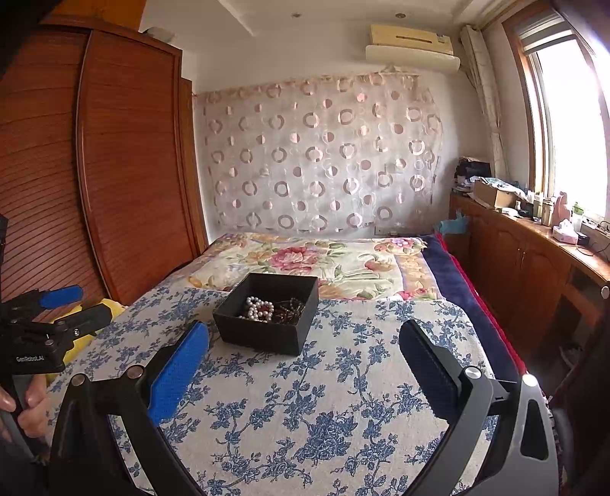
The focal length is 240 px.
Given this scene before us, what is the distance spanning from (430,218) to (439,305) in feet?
6.359

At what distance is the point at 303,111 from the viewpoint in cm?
182.5

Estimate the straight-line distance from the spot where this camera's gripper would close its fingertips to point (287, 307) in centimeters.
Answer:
27.4

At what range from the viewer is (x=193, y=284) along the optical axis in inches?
38.61

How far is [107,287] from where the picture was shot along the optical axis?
0.750 meters

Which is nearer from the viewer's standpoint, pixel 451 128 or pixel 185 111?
pixel 451 128

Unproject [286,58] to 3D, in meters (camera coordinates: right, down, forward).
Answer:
(-0.162, -1.889, 1.642)

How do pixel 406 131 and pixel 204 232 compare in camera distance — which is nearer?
pixel 406 131

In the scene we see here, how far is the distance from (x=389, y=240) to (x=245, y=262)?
2.920 ft

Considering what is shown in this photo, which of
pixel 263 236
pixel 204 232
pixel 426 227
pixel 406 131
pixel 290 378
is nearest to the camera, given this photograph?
pixel 290 378

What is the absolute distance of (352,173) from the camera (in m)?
1.994

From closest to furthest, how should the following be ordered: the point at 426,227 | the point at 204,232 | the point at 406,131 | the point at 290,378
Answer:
1. the point at 290,378
2. the point at 406,131
3. the point at 426,227
4. the point at 204,232

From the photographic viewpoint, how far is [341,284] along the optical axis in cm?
100.5

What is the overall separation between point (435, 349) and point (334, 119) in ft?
7.078

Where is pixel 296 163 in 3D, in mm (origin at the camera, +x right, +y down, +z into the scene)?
(-65, -857, 2032)

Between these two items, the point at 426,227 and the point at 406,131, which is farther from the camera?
the point at 426,227

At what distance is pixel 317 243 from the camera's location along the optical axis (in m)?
1.459

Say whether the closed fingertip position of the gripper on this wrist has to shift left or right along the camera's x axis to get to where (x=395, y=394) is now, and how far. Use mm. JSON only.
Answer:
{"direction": "right", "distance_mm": 107}

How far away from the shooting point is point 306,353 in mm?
309

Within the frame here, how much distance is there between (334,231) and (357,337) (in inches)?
76.74

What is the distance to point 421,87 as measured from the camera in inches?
59.91

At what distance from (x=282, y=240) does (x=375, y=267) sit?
0.680 m

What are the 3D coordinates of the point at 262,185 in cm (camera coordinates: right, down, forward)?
(-40.1, -69.3, 216.4)

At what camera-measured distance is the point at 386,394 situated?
0.755 ft

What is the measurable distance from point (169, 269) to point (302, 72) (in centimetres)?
200.4

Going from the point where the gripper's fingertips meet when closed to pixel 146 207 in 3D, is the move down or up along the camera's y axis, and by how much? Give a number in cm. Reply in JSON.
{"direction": "up", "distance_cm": 29.5}

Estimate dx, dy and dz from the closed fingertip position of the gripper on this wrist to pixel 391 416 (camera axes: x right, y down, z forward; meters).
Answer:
(0.095, 0.137, 0.073)
